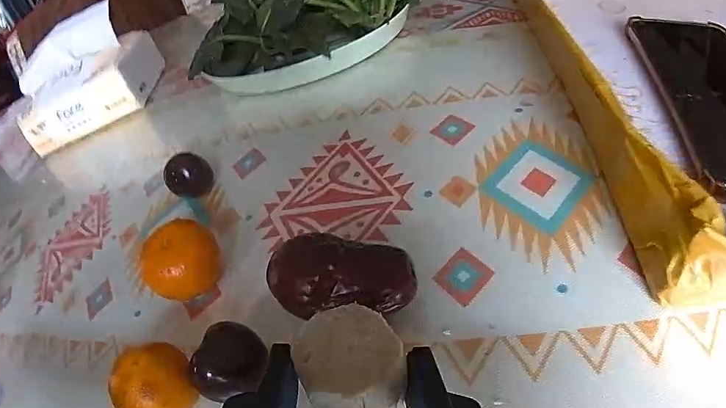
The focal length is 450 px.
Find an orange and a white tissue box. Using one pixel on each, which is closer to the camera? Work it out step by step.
Orange: pixel (179, 255), depth: about 17.4 cm
White tissue box: pixel (106, 86), depth: about 33.8 cm
Compare the depths: 17.4 < 33.8
Answer: orange
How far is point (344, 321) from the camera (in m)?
0.113
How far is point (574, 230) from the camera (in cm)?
15.8
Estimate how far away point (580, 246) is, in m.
0.153
